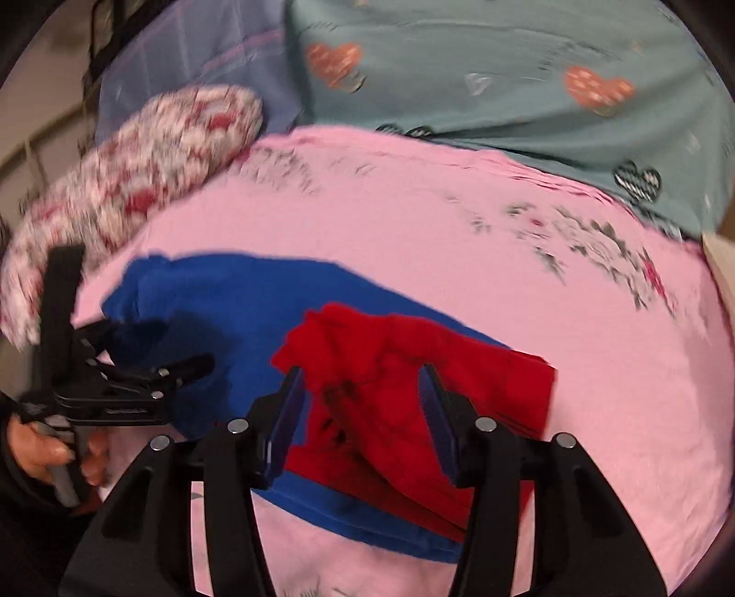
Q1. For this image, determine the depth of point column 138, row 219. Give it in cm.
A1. The depth is 39.9 centimetres.

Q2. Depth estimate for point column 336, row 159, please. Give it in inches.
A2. Roughly 20.7 inches.

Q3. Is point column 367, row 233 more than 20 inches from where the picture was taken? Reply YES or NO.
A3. NO

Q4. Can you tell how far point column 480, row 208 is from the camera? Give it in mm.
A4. I'd estimate 369 millimetres.

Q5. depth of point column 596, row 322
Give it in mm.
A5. Roughly 221 millimetres from the viewpoint.

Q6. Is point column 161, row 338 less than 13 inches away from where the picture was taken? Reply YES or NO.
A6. YES

